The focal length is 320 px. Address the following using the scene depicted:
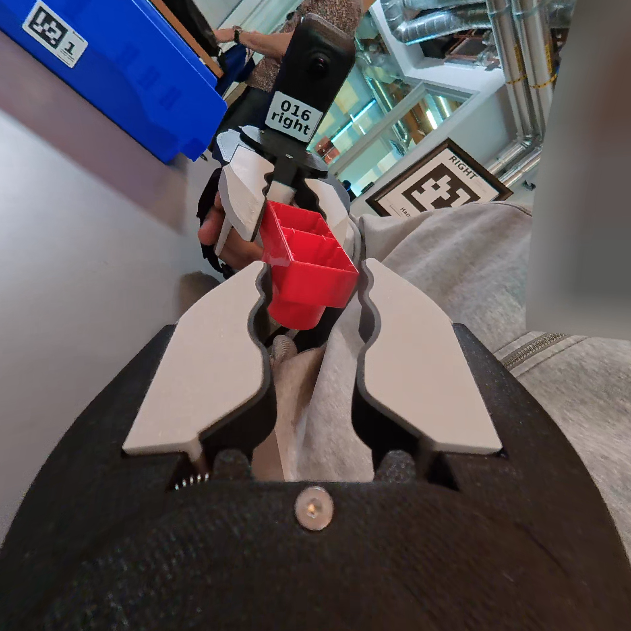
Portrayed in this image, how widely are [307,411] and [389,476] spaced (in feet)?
0.858

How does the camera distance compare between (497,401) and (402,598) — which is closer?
(402,598)

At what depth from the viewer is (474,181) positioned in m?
0.853

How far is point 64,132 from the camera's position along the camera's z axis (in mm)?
249

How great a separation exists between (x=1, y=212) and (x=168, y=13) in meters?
1.604

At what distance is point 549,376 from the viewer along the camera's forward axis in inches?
9.44

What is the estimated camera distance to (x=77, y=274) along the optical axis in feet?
0.577

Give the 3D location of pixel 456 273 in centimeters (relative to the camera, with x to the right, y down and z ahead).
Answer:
(14.7, -4.6, 33.0)

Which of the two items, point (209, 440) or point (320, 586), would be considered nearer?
point (320, 586)

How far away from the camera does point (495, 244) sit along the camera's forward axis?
12.96 inches

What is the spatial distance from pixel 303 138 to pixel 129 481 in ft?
0.885

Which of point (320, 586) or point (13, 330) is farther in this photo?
point (13, 330)

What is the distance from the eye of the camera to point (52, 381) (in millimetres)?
135

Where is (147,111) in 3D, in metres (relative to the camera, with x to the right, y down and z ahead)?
(-0.177, -0.219, 0.328)

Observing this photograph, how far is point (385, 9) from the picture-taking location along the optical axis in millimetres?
3131

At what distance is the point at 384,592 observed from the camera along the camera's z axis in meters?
0.045

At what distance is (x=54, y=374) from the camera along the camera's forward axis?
137mm

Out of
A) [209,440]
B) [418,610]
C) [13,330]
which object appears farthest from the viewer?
[13,330]

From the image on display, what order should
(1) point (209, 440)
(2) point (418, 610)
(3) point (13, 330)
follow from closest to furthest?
(2) point (418, 610) → (1) point (209, 440) → (3) point (13, 330)

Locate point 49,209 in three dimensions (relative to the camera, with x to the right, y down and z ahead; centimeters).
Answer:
(-15.5, -6.4, 18.8)

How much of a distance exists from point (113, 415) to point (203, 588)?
4.0cm
